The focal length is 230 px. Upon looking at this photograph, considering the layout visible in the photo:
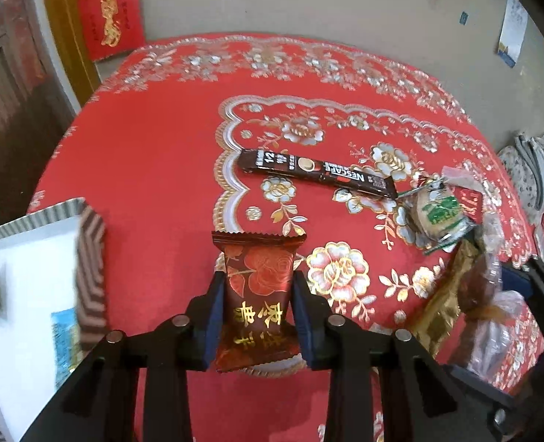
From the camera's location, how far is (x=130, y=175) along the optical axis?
0.18 meters

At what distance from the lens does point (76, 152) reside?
18.3 cm

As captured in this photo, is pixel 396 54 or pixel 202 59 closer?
pixel 202 59

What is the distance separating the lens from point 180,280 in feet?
0.47

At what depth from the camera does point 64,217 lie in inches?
4.75

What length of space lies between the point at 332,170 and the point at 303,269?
8.9 cm

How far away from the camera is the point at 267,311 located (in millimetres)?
100

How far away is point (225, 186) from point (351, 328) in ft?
0.47

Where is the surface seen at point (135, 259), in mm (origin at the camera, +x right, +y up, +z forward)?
(-100, -29, 144)

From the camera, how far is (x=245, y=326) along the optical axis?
0.322 ft

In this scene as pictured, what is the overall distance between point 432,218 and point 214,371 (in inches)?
8.31

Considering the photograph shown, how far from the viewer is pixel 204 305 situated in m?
0.09

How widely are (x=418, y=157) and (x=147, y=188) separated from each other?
0.31 metres

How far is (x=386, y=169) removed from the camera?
0.22 metres

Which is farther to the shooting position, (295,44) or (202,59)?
(295,44)

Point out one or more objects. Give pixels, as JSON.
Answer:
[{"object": "tray", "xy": [29, 256]}]

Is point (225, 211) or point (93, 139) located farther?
point (93, 139)

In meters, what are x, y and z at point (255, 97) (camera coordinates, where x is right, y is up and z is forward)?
(-0.018, 0.151, 0.247)
